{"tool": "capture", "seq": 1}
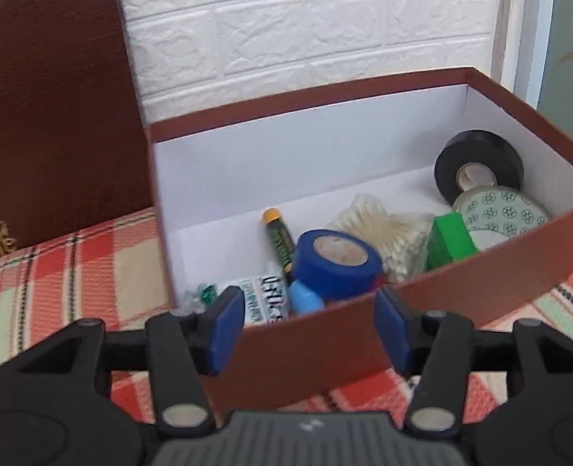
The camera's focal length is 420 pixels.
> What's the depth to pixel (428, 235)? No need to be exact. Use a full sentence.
As far as I can tell, pixel (428, 235) is 28 cm from the camera.
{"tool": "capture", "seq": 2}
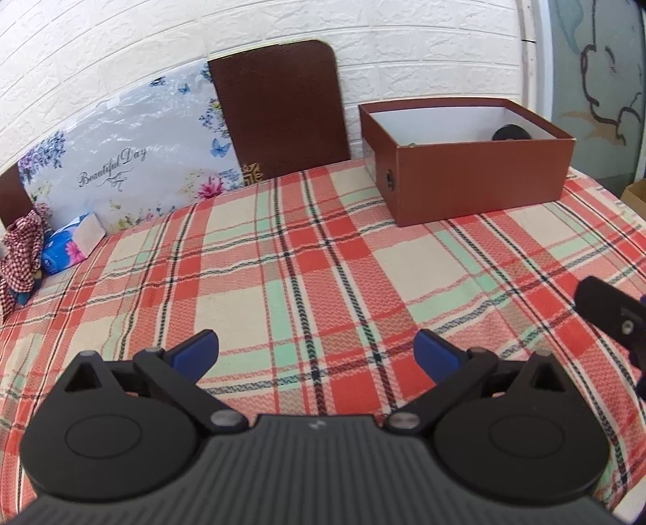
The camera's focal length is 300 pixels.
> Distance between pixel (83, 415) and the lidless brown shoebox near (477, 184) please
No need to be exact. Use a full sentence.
Measured point to point, pixel (83, 415) and the lidless brown shoebox near (477, 184) are 39 cm apart.
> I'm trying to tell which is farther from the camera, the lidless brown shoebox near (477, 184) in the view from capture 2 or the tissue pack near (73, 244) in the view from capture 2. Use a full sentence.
For the lidless brown shoebox near (477, 184) in the view from capture 2 versus the tissue pack near (73, 244) in the view from capture 2, the deeper object is the tissue pack.
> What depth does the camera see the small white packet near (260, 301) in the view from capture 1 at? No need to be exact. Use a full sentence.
The small white packet near (260, 301) in the view from capture 1 lies at roughly 26 cm from the camera.
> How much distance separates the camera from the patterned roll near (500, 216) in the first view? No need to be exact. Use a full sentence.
From the lens, the patterned roll near (500, 216) in the first view is about 32 cm away.
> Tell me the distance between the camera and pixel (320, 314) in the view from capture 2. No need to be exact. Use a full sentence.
Pixel (320, 314) in the view from capture 2 lies at roughly 28 cm from the camera.
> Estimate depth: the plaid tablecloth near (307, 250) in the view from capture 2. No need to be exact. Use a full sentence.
In camera coordinates, the plaid tablecloth near (307, 250) in the view from capture 2 has a depth of 35 cm.
